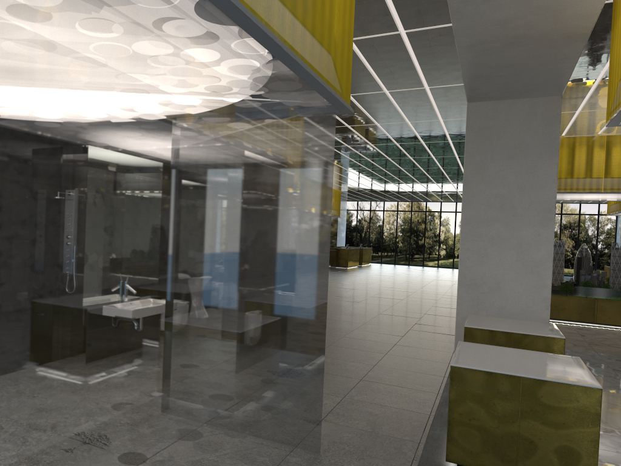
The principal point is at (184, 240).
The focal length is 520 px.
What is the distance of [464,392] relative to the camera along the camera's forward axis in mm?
5484

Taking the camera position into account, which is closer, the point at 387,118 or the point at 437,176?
the point at 387,118

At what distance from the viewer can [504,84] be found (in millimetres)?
9403

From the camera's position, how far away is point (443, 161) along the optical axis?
22.6 meters

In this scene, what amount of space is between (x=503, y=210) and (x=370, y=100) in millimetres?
4240

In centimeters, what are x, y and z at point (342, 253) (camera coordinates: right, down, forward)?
(1220, 101, 4008)

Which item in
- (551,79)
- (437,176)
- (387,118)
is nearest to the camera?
(551,79)

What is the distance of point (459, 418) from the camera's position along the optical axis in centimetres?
551

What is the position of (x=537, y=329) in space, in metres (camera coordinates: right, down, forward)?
(5.47, 1.38, 8.04)

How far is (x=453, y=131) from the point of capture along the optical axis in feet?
53.5

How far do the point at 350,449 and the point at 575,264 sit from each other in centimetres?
1912

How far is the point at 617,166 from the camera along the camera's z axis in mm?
15662

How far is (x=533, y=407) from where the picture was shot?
5.17 meters

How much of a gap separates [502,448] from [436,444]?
3.45ft

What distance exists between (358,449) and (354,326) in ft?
28.5

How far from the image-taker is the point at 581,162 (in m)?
16.1

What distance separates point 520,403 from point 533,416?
159 millimetres

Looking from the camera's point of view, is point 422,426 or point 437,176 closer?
point 422,426

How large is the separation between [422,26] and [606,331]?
12611mm

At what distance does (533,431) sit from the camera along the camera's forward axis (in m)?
5.17

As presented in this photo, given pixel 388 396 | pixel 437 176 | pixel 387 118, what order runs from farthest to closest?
pixel 437 176, pixel 387 118, pixel 388 396

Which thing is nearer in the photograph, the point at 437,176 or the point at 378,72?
the point at 378,72

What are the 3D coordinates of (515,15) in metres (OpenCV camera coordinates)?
(4.20, -2.85, 6.55)
